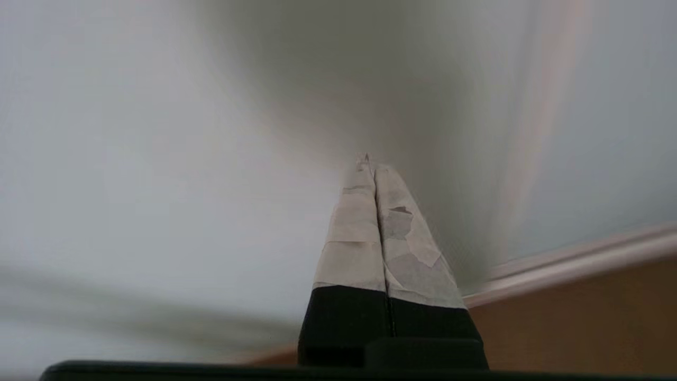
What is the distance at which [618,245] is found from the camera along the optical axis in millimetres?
693

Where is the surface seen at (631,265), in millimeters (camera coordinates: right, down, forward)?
(636, 162, 735)

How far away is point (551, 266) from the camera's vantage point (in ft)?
2.357

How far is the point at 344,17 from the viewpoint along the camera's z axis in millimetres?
206

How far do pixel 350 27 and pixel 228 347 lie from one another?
25.23 inches

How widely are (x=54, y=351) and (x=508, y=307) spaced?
2.886ft

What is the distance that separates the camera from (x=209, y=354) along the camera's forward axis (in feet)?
2.229

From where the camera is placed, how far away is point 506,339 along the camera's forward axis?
2.470 ft

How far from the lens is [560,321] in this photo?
0.737 meters

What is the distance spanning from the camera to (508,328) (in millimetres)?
763

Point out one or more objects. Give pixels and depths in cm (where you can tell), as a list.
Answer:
- bottom rail [582, 260]: 70.7 cm
- frosted door [132, 132]

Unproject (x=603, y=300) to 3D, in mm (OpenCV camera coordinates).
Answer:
(570, 235, 732)

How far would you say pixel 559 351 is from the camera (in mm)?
715
